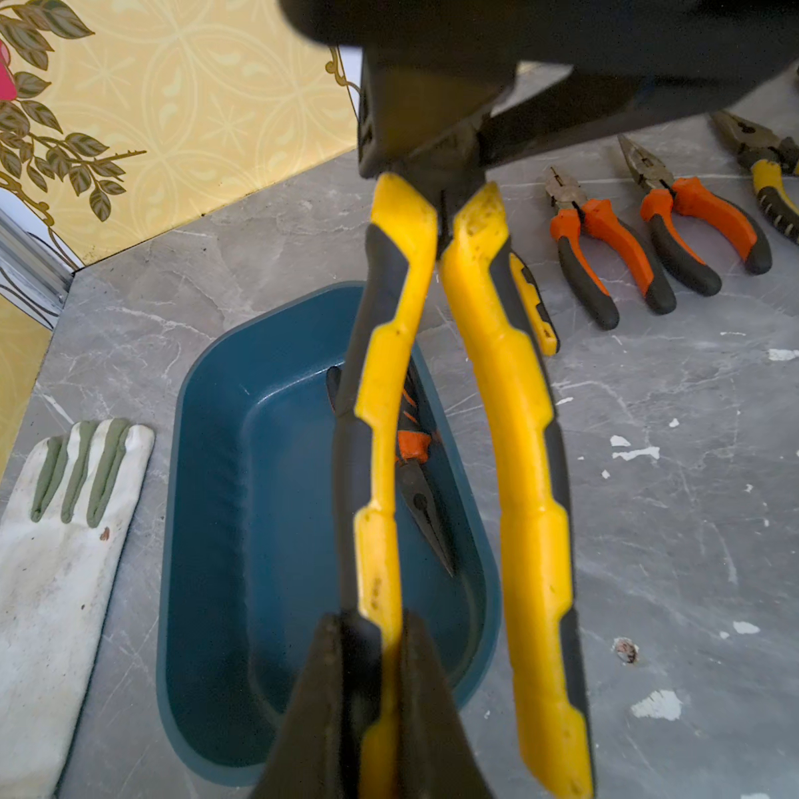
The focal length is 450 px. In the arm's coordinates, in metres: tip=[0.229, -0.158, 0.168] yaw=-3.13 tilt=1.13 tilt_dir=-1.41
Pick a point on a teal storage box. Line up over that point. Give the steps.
Teal storage box: pixel (258, 517)
Where the gripper would land: (361, 638)
Gap right in the picture ≈ -0.125 m
Gap up in the picture ≈ 0.100 m
Picture right, in the arm's axes = (cos(yaw), sin(yaw)) = (cos(-3.13), sin(-3.13)) = (-1.000, -0.012)
Picture up, in the arm's axes = (-sin(yaw), cos(yaw)) = (0.012, -1.000)
Move = gap right × picture right + gap up × picture up = -0.125 × (-1.000, -0.012) + 0.100 × (0.012, -1.000) = (0.126, -0.099) m
Goal = tip + move = (0.229, -0.158) + (0.126, -0.099) = (0.355, -0.257) m
Length of the move = √(0.126² + (-0.099)²) = 0.160 m
Lined up already (within 0.02 m)? 0.160 ≥ 0.02, so no
